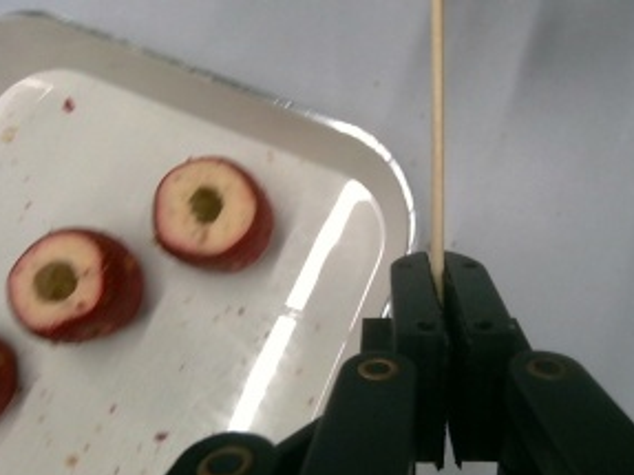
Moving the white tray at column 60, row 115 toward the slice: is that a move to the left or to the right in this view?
Right.

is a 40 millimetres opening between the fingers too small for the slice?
No.

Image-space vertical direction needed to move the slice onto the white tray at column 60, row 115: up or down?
Up.

